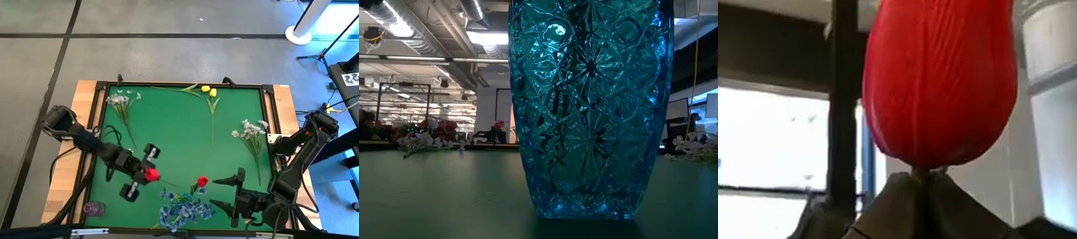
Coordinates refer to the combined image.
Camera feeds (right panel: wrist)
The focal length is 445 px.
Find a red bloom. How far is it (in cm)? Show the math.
Position in the image: (939, 62)
Endpoints: (865, 63), (1016, 63)
Apparent span = 1016 - 865 = 151 px
Real span ≈ 3.5 cm
Depth = focal length × real span / apparent span = 445 × 3.5 / 151 = 10.3 cm
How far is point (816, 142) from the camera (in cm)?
364.7
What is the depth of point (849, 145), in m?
0.628
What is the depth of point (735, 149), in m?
3.439
